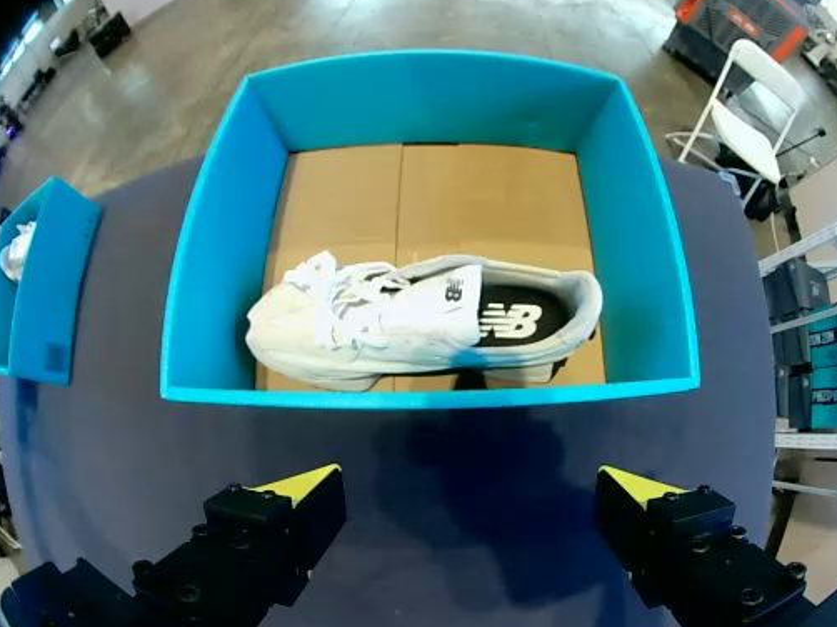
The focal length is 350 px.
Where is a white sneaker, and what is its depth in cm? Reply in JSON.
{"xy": [415, 322], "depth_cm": 21.8}
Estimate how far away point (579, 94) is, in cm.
27.6
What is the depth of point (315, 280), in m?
0.241
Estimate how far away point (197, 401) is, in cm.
16.9
